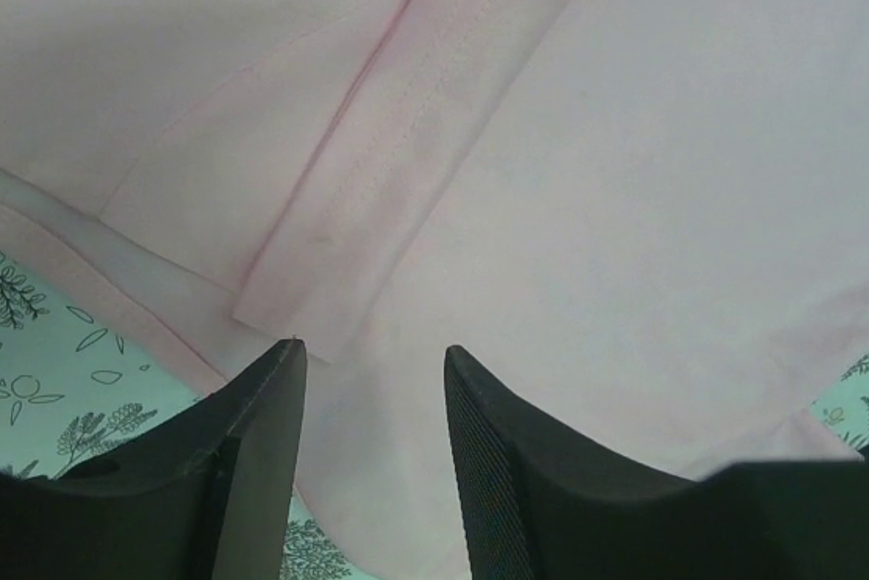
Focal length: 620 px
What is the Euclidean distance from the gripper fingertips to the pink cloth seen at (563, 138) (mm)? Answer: 111 millimeters
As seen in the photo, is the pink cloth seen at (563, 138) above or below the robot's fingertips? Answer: above
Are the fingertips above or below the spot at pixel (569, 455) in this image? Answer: above
